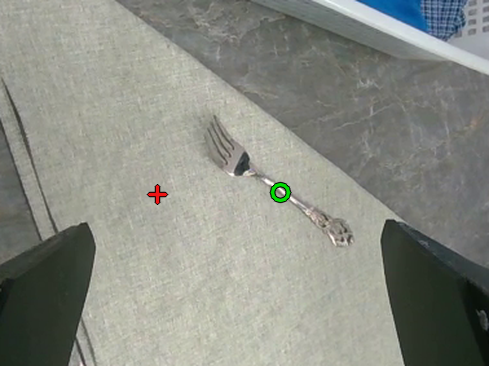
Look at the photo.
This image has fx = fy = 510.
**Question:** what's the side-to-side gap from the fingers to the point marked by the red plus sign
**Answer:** 6.0 centimetres to the left

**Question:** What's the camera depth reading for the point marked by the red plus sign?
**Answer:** 37.6 centimetres

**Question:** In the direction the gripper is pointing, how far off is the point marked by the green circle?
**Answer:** 18.6 centimetres

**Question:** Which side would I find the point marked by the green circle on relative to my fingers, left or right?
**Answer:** right

